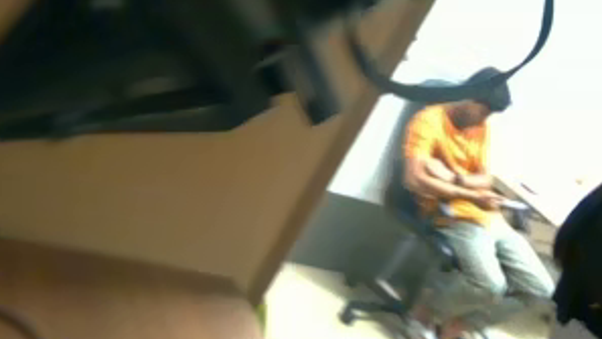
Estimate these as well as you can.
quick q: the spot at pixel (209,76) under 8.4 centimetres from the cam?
no
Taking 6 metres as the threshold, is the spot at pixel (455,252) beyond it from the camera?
no
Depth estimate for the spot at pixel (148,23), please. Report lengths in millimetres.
160 millimetres
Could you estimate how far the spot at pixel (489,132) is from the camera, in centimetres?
285.7 centimetres
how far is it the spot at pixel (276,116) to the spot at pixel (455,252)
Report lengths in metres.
1.995 metres
